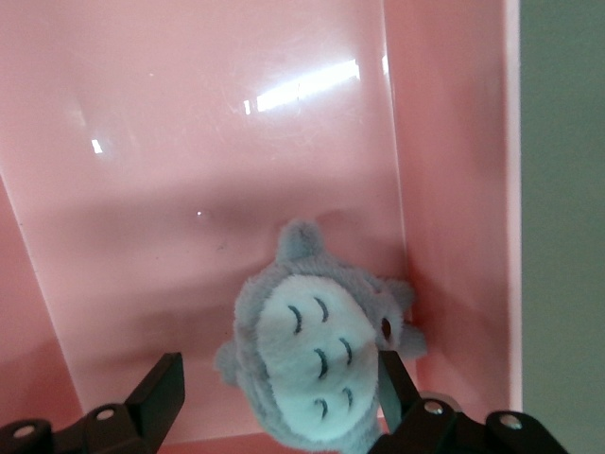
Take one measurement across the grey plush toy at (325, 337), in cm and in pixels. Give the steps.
Actual size ~ 8.4 cm
Edge pixels: (266, 430), (368, 273)
Apparent size = sqrt((368 - 266)**2 + (430 - 273)**2) = 187 px
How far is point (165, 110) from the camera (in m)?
0.189
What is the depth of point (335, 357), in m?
0.145
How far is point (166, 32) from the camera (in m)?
0.180
